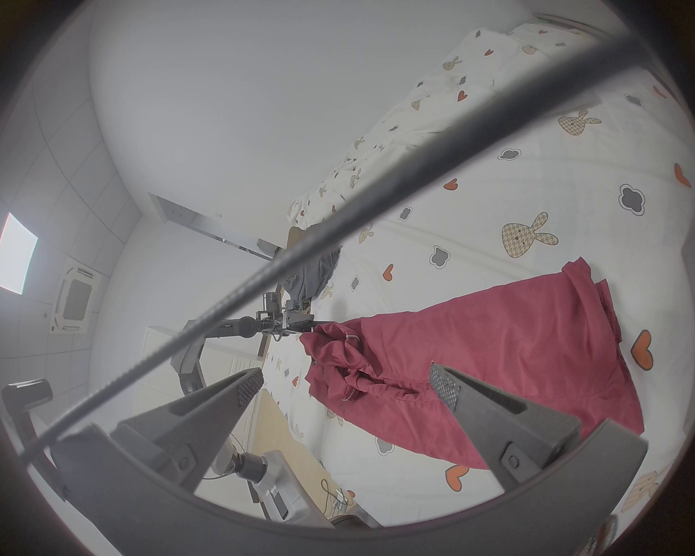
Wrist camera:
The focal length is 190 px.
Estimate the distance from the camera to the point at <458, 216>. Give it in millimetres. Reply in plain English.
I'd say 323 millimetres.
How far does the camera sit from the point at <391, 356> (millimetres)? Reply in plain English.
320 millimetres.
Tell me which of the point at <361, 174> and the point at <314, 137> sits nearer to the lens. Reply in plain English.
Going with the point at <361, 174>.
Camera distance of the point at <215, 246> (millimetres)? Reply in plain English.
Roughly 3038 millimetres.
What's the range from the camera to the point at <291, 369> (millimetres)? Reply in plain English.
Close to 739 millimetres.
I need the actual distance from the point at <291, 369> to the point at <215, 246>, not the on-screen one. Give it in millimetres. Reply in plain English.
Looks like 3336 millimetres.
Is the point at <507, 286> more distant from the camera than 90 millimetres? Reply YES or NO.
YES
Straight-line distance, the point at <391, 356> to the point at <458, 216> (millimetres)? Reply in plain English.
About 293 millimetres, straight-line.
